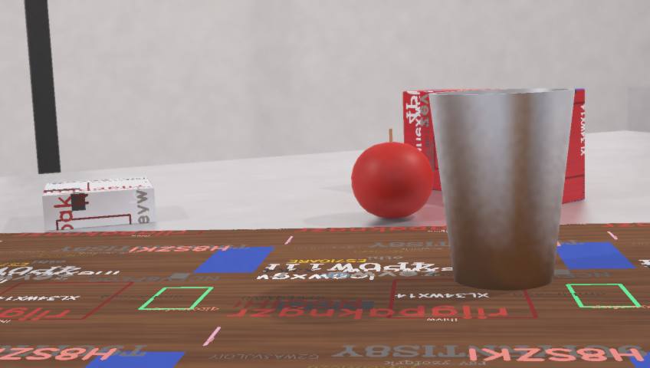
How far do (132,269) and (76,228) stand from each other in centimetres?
16.4

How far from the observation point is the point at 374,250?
21.02 inches

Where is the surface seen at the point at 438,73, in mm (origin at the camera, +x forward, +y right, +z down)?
(3105, 403, -395)

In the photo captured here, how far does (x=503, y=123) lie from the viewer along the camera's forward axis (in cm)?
40.8

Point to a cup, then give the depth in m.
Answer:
[503,182], 0.415 m

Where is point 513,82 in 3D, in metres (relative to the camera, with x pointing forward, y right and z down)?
(3.199, 0.691, -0.373)

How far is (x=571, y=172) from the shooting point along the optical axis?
683 mm

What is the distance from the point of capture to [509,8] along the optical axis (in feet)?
10.368

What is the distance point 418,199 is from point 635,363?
0.315m

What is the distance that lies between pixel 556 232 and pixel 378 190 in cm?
20.1

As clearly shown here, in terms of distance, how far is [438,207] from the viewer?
0.687 m

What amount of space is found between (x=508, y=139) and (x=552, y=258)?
69mm

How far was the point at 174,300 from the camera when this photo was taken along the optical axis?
0.433 metres

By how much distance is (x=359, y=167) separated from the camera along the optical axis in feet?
2.070

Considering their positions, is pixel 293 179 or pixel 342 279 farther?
pixel 293 179

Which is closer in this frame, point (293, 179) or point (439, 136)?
point (439, 136)

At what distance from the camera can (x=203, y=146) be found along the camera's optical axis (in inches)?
113.49

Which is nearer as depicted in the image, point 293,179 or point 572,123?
point 572,123
